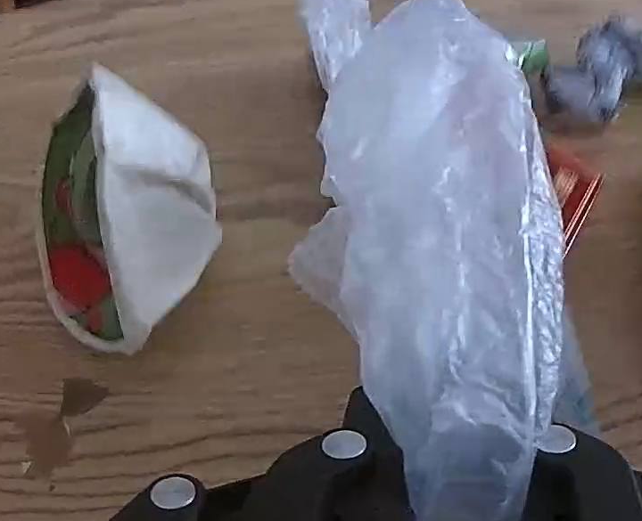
[request] Locate the crumpled grey paper ball and estimate the distance from the camera (cm). Not visible? Then just say n/a.
[reply] 606,65, 21 centimetres
[request] Where in the image do you see the red packet, and how far from the camera (in cm)? Not visible? Then just say n/a.
[reply] 575,180, 18 centimetres
[request] Along the viewing direction, how far away is point 434,215? I need it in cm. Roughly is fine.
[reply] That's 9 centimetres.
[request] Tell me which of point 435,89 and point 205,329 is more distant from the lens.
[reply] Point 205,329 is farther.
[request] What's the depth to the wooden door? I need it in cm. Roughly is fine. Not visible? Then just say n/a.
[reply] n/a
